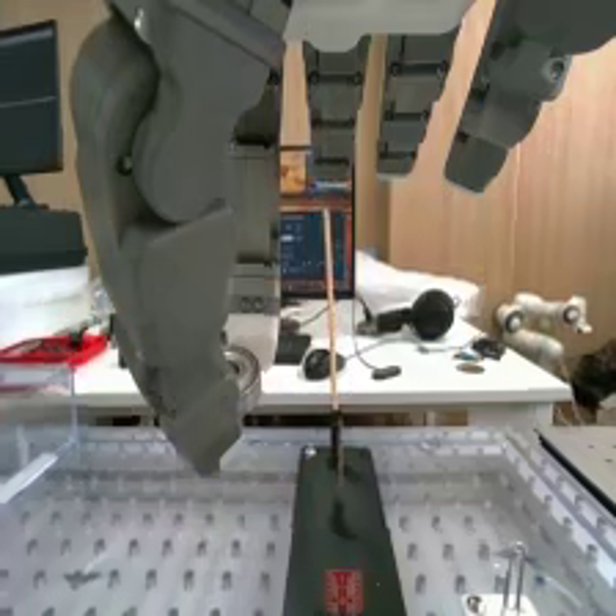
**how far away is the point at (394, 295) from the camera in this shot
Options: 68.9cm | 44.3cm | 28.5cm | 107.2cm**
107.2cm

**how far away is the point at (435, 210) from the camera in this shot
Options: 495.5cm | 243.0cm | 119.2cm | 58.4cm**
243.0cm

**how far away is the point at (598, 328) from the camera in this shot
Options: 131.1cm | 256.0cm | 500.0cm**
256.0cm

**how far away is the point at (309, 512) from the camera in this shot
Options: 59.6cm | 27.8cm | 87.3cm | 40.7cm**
27.8cm

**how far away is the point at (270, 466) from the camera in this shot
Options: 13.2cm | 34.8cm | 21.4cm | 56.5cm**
34.8cm

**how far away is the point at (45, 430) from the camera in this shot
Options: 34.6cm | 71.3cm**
34.6cm

